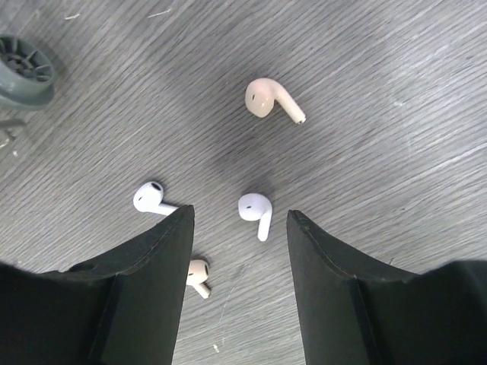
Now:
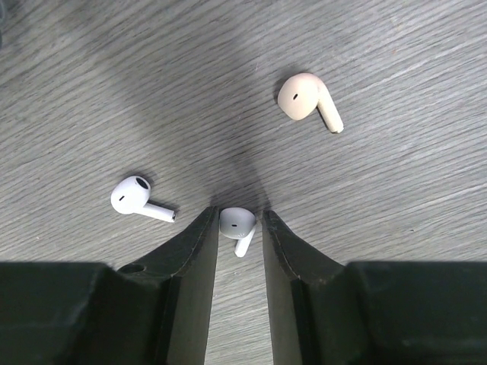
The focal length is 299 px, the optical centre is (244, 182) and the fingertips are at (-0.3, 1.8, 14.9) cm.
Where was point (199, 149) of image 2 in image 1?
[195, 154]
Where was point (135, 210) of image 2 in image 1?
[151, 209]
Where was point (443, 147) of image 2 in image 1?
[407, 123]
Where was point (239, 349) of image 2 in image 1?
[265, 346]
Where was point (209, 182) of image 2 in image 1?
[208, 181]
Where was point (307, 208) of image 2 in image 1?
[295, 196]
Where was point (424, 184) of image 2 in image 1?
[401, 161]
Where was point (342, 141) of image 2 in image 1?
[311, 130]
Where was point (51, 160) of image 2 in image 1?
[93, 176]
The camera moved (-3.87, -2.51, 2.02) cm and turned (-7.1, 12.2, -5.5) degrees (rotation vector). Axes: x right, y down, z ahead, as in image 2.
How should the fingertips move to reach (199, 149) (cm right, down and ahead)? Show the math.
In image 1: (195, 154)
Lens distortion: small
Without the rotation = (195, 154) rotated by (7.1, -12.2, 5.5) degrees = (129, 105)
Shift in x = 129 − 199 = -70 px
Pixels from centre = 129 − 244 = -115 px
Depth = (focal length × move right − pixels from centre × move ahead) / shift = (299 × (-3.87) − (-115) × 2.02) / (-70) = (-1157.13 − (-232.3)) / (-70) = -924.83 / (-70) = 13.2 cm
Right of the camera = (x − centre x) × depth / focal length = (199 − 244) × 13.2 / 299 = -2.0 cm
Down from the camera = (y − centre y) × depth / focal length = (149 − 182) × 13.2 / 299 = -1.5 cm
From the fingertips = (right, down, depth) − fingertips = (-2.0, -1.5, 13.2) − (-0.3, 1.8, 14.9) = (-1.7, -3.3, -1.7) cm
Between the fingers? no
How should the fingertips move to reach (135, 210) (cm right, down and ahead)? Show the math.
In image 1: (151, 209)
Lens distortion: small
Without the rotation = (151, 209) rotated by (7.1, -12.2, 5.5) degrees = (75, 159)
Shift in x = 75 − 135 = -60 px
Pixels from centre = 75 − 244 = -169 px
Depth = (focal length × move right − pixels from centre × move ahead) / shift = (299 × (-3.87) − (-169) × 2.02) / (-60) = (-1157.13 − (-341.38)) / (-60) = -815.75 / (-60) = 13.6 cm
Right of the camera = (x − centre x) × depth / focal length = (135 − 244) × 13.6 / 299 = -5.0 cm
Down from the camera = (y − centre y) × depth / focal length = (210 − 182) × 13.6 / 299 = 1.3 cm
From the fingertips = (right, down, depth) − fingertips = (-5.0, 1.3, 13.6) − (-0.3, 1.8, 14.9) = (-4.7, -0.5, -1.3) cm
Between the fingers? maybe
